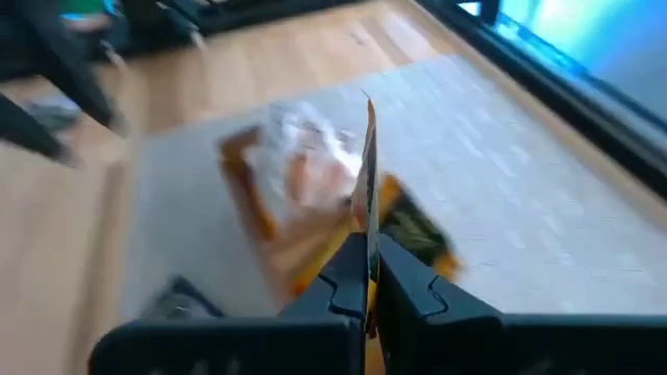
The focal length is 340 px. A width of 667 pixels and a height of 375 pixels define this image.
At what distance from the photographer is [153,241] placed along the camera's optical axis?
0.833 feet

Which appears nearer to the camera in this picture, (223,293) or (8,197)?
(223,293)

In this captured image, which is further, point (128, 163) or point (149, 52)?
point (149, 52)

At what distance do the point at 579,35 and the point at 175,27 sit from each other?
1.654 feet

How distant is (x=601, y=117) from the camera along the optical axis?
0.277 metres

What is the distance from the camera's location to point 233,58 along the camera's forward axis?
0.422 metres

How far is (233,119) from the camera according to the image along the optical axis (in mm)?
341

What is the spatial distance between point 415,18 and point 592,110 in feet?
0.846

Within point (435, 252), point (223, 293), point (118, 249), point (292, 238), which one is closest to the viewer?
point (435, 252)

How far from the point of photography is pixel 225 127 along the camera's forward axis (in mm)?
334

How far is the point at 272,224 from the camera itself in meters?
0.198

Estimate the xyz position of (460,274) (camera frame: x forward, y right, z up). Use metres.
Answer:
(0.216, 0.076, -0.055)

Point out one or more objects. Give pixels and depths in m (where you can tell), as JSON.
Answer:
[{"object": "wooden tray", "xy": [255, 203], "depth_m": 0.207}, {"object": "orange sachet", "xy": [371, 172]}]

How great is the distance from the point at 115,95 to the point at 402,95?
0.328 m

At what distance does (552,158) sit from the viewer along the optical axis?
0.894ft

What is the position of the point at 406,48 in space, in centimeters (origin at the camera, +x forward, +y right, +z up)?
(40.2, 7.9, 16.5)

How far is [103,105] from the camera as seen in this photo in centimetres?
16.1

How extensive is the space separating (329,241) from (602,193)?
206 mm
